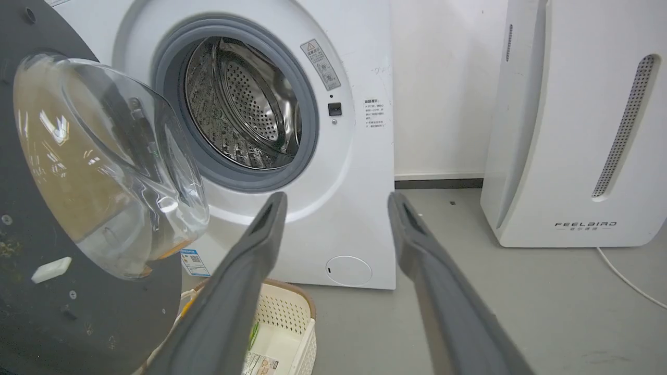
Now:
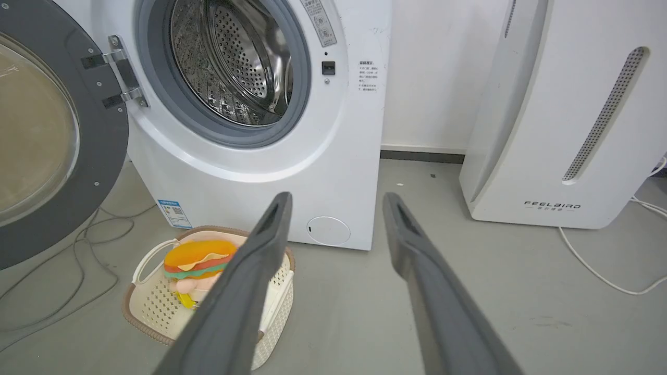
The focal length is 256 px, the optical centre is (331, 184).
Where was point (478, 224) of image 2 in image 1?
[507, 251]
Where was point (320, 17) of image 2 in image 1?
[322, 64]
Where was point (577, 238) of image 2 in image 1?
[619, 258]
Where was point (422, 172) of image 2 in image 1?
[441, 200]
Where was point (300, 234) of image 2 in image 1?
[319, 276]
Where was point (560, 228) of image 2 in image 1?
[599, 248]
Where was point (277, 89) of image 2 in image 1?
[288, 131]
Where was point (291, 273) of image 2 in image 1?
[312, 321]
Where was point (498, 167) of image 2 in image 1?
[521, 189]
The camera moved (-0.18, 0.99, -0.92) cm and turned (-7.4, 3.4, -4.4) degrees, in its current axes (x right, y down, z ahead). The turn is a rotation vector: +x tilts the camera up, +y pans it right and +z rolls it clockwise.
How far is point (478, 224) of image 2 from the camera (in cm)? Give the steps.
In image 1: (507, 251)
Lens distortion: small
Without the rotation = (507, 251) rotated by (7.4, -3.4, 4.4) degrees = (477, 227)
Shift in y = 227 − 224 = 3 px, too small to triangulate
Depth by eye ≈ 77.9 cm
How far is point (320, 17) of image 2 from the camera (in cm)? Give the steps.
In image 1: (322, 64)
Lens distortion: small
Without the rotation = (322, 64) rotated by (7.4, -3.4, 4.4) degrees = (317, 19)
Shift in x = 317 − 320 = -3 px, too small to triangulate
Depth by eye ≈ 39.0 cm
